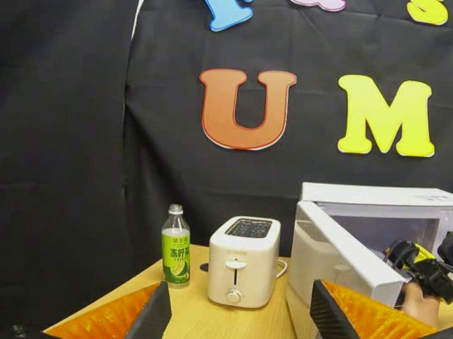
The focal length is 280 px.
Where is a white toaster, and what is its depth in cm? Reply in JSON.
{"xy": [243, 241], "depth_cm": 48.5}
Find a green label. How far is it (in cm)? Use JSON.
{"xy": [176, 243], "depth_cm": 51.5}
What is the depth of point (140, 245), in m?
0.92
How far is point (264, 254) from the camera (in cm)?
47.0
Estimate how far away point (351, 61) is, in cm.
87.8
